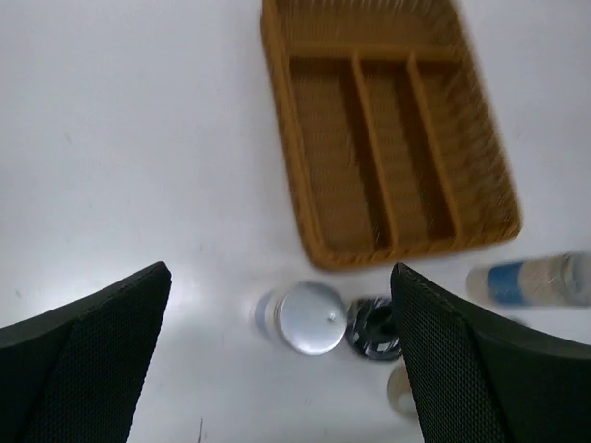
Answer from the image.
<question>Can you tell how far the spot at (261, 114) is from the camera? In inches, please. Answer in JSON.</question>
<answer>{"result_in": 19.2}</answer>
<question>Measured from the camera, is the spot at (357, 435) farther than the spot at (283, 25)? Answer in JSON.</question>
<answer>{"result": false}</answer>
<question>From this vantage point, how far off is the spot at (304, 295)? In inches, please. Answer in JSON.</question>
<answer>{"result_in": 11.8}</answer>
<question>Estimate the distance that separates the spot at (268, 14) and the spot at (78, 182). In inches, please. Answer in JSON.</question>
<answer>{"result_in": 11.6}</answer>
